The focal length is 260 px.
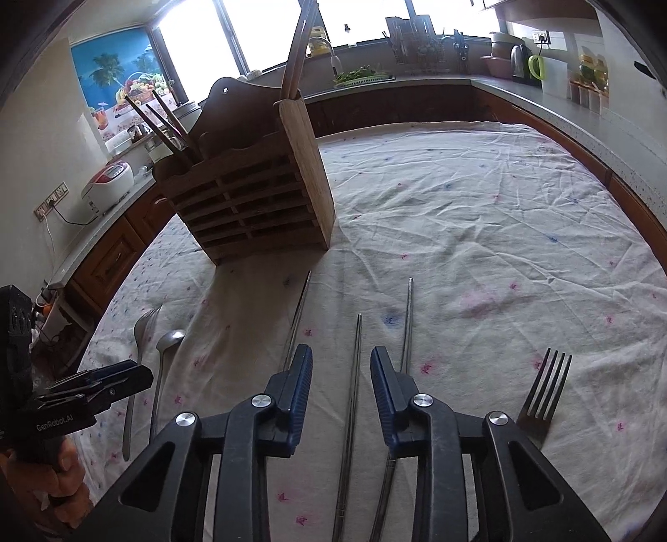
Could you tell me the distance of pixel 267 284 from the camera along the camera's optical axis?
225mm

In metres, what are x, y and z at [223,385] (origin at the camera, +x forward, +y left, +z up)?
(0.166, 0.085, -0.073)

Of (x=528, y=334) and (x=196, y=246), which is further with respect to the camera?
(x=196, y=246)

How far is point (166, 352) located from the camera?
7.87 inches

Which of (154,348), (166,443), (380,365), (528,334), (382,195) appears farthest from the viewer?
(382,195)

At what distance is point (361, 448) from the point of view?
0.12 meters

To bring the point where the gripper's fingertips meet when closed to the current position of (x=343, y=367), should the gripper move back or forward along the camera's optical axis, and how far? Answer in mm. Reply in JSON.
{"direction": "forward", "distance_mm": 27}

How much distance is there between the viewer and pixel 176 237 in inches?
14.57

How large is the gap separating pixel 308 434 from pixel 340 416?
0.02m

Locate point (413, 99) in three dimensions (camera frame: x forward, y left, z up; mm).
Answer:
(891, -332, 834)

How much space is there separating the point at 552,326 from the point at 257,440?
0.593 feet

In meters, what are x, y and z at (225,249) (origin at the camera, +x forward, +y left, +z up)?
(0.254, 0.121, 0.039)

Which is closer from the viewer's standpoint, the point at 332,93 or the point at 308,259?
the point at 308,259

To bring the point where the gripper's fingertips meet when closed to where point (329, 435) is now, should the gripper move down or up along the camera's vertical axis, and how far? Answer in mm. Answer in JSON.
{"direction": "down", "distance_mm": 49}

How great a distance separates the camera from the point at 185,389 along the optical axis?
0.17m

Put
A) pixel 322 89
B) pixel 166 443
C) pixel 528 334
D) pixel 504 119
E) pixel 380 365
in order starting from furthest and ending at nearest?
pixel 322 89 → pixel 504 119 → pixel 528 334 → pixel 380 365 → pixel 166 443

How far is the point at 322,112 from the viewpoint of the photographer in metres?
1.02

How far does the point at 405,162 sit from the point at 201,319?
321mm

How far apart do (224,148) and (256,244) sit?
108mm

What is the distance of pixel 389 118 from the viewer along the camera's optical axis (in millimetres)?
992

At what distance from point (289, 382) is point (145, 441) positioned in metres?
0.18

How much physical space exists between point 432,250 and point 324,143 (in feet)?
1.20

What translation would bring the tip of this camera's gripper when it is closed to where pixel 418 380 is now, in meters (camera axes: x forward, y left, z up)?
(0.009, -0.045, -0.018)

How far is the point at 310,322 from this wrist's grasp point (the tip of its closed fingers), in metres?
0.06

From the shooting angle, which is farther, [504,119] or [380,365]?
[504,119]

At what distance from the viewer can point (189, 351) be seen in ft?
0.64

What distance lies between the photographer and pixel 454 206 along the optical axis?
0.763ft
